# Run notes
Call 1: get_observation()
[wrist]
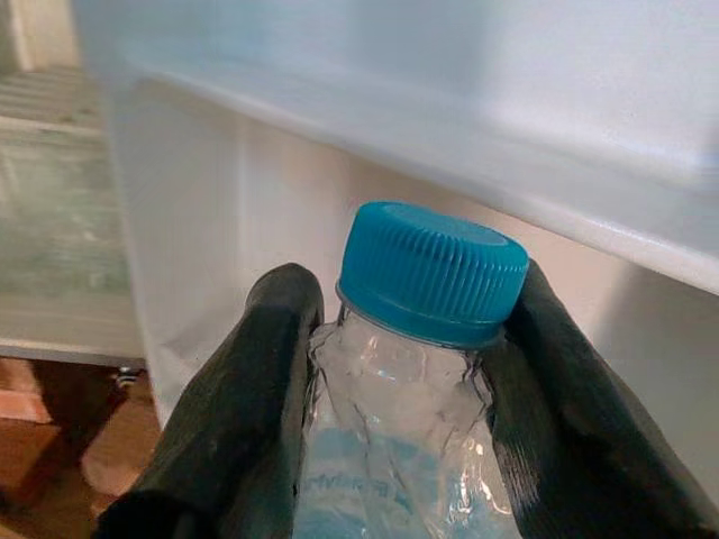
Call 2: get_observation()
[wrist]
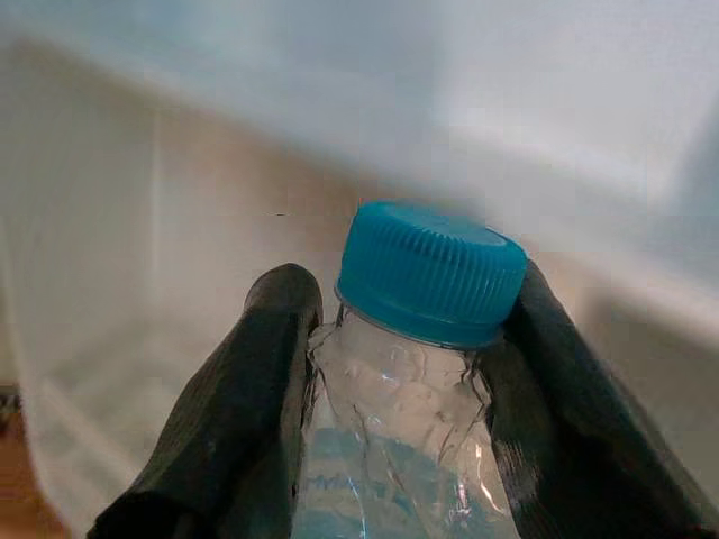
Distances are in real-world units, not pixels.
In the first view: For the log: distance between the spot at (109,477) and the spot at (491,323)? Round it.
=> 22 in
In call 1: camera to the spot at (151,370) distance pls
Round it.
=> 13 in
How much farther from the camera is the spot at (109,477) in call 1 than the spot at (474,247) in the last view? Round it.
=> 16 in
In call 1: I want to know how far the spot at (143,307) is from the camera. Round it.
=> 12 in
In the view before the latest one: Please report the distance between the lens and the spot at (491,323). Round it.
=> 3 in
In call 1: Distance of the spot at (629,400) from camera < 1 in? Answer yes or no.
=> no
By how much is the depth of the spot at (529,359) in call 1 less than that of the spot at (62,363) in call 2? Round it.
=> 8 in
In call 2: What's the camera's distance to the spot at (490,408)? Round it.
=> 3 in
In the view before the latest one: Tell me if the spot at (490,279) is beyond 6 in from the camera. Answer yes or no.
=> no
